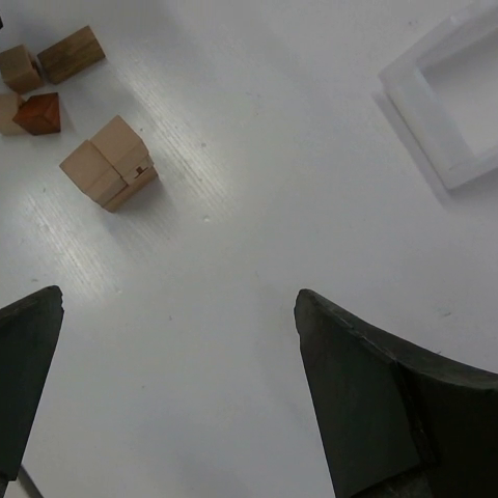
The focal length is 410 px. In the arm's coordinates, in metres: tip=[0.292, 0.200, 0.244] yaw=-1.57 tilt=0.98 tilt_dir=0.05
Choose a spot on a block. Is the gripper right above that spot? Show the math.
Block: at (78, 51)
Going straight down, the gripper lands at: (207, 292)
Error right in the picture ≈ -0.125 m
Error up in the picture ≈ 0.233 m
Picture right, in the arm's axes = (cos(yaw), sin(yaw)) = (cos(-1.57), sin(-1.57)) = (0.001, -1.000)
Picture up, in the arm's axes = (-sin(yaw), cos(yaw)) = (1.000, 0.001)
Move = error right * picture right + error up * picture up = -0.125 * (0.001, -1.000) + 0.233 * (1.000, 0.001) = (0.233, 0.125) m
Target = tip + move = (0.292, 0.200) + (0.233, 0.125) = (0.525, 0.325) m
Length of the move = sqrt(0.233^2 + 0.125^2) = 0.264 m
Lined up (within 0.02 m)? 0.264 >= 0.02, so no
